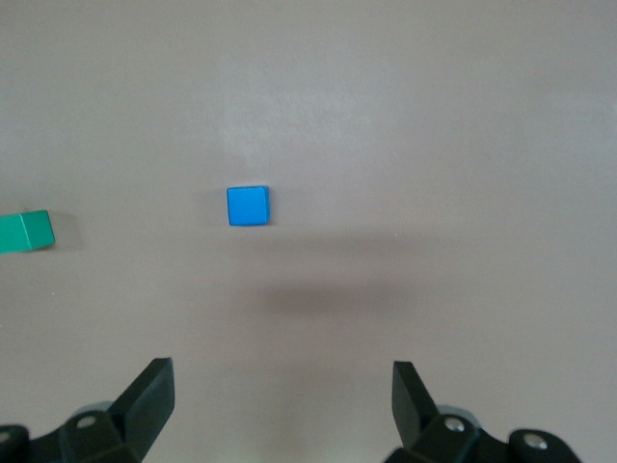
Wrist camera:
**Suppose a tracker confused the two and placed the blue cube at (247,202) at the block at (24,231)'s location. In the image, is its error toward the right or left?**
left

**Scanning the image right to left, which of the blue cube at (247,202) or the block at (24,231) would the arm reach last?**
the block

